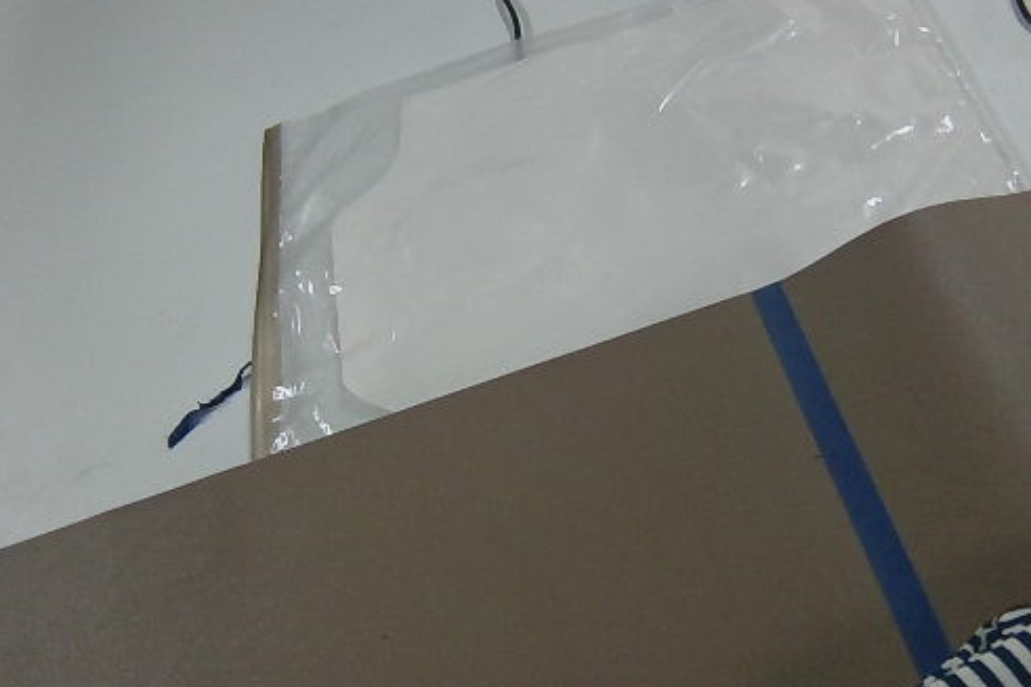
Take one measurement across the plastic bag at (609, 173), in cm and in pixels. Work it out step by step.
Physical size ~ 37.9 cm
Opposite edges: (259, 293), (953, 57)
Size in pixels = sqrt((953 - 259)**2 + (293 - 57)**2) = 733 px
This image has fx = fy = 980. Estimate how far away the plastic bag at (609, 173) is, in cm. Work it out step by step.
Distance = focal length * physical size / size in pixels = 980 * 37.9 / 733 = 50.7 cm
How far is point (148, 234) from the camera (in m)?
0.561
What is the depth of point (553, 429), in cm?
31.2
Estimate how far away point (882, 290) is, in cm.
30.7
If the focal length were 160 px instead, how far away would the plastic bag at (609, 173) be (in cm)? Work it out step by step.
Distance = focal length * physical size / size in pixels = 160 * 37.9 / 733 = 8.3 cm
